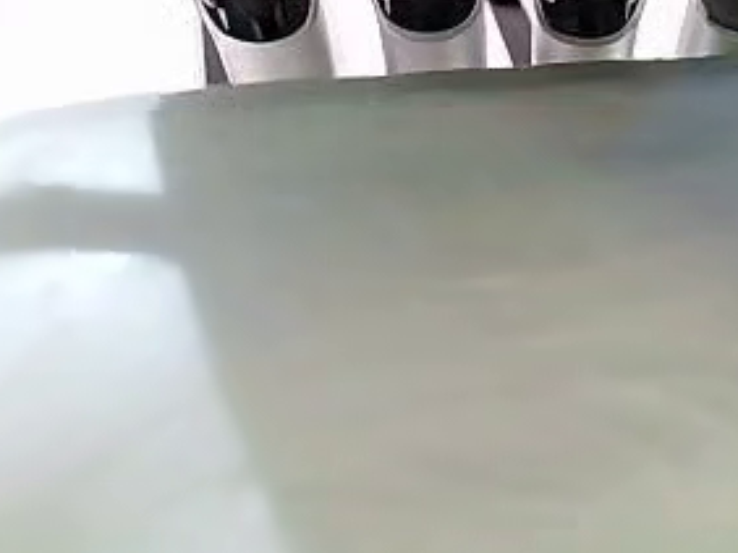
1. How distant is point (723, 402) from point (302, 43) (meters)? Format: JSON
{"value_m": 0.078}
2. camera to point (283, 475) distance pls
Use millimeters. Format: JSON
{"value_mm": 83}
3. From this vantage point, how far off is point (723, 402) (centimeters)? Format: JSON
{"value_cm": 8.2}
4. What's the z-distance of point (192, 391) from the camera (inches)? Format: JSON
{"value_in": 3.5}
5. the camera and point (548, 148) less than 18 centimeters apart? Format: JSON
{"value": true}
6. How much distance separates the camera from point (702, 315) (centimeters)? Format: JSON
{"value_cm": 8.6}
